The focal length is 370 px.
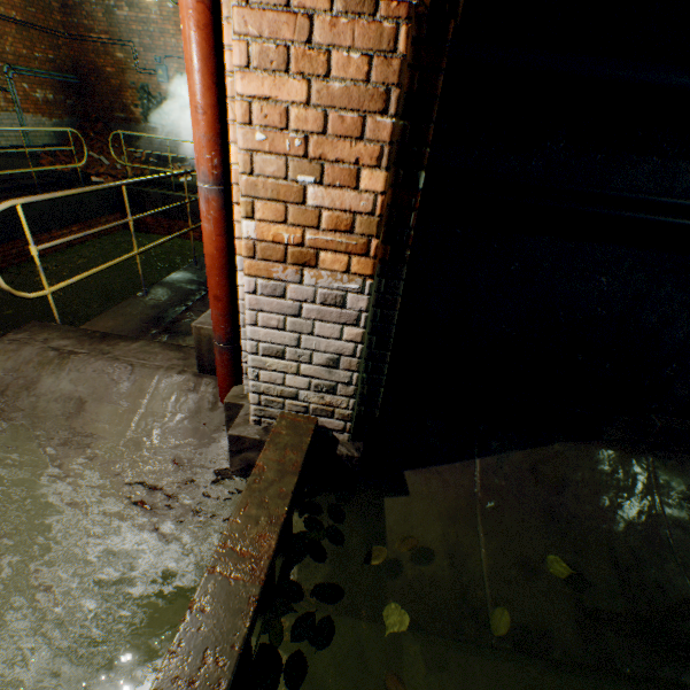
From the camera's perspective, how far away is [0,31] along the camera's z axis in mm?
9074

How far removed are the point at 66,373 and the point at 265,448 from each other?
202 centimetres

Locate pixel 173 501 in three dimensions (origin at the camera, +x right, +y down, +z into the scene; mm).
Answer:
(-1091, 997, 2337)

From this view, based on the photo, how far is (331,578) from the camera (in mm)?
2039

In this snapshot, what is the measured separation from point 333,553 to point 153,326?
3.14 meters

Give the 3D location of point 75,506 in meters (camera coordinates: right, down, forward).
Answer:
(-1.66, 0.99, 2.26)

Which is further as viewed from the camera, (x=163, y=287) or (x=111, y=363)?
(x=163, y=287)

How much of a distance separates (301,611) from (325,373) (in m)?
1.29

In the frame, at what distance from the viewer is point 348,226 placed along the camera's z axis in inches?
66.2

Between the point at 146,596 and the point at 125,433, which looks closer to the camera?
the point at 146,596

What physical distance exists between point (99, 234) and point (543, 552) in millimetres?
11826

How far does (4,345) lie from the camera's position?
305 cm

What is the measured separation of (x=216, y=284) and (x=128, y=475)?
1.41 m

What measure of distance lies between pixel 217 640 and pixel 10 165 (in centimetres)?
1250

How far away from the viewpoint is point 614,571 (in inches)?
86.0

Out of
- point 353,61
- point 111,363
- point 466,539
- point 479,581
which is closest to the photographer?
point 353,61

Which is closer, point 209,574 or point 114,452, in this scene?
point 209,574

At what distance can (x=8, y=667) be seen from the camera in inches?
66.8

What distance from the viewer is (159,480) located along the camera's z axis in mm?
2436

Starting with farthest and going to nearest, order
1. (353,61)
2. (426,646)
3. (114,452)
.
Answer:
(114,452)
(426,646)
(353,61)

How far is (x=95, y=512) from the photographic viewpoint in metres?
2.24

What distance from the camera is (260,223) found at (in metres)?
1.74

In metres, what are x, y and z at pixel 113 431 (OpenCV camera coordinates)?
(-1.68, 0.63, 2.68)
